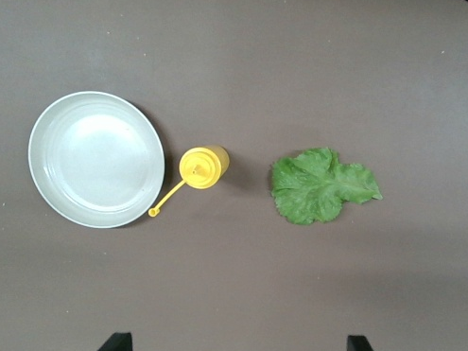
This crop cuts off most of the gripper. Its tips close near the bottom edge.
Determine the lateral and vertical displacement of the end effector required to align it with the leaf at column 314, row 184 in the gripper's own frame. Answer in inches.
3.4 inches right; 2.1 inches up
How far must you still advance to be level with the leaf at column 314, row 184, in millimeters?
397 millimeters
